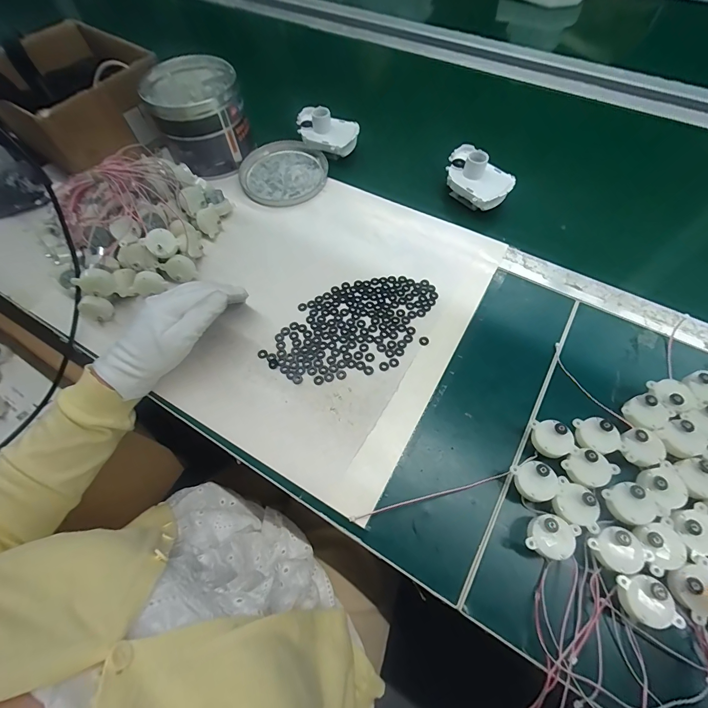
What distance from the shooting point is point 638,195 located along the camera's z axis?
68.3 cm

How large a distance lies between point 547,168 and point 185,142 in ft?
2.145

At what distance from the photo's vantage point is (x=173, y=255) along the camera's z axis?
408 millimetres

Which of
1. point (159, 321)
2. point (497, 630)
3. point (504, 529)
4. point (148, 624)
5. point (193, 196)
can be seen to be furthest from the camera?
point (193, 196)

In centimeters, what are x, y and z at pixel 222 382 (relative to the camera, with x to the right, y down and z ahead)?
(-14.2, 3.1, 37.1)

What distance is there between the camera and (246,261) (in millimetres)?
456

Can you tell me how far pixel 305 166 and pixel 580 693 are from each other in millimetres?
646

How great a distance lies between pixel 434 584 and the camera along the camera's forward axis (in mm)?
286

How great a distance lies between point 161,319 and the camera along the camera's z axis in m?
0.335

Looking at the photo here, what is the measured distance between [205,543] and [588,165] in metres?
0.885

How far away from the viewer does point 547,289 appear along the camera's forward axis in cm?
41.4

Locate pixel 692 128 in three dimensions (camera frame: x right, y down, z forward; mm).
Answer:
(564, -375, 573)

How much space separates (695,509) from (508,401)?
6.28 inches

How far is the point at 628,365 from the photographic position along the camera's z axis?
36.4 cm

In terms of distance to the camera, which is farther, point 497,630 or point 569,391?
point 569,391

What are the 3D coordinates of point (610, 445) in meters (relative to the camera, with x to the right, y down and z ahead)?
(0.227, 0.081, 0.304)

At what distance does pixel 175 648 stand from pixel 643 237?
1.005 meters

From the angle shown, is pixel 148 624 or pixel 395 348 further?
pixel 395 348

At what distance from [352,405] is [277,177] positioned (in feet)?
1.228

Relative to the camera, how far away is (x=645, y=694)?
0.241 m

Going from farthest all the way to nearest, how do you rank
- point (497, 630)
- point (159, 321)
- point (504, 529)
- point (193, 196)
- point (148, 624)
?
point (193, 196) > point (159, 321) > point (504, 529) > point (497, 630) > point (148, 624)

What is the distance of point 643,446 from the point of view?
0.302 m
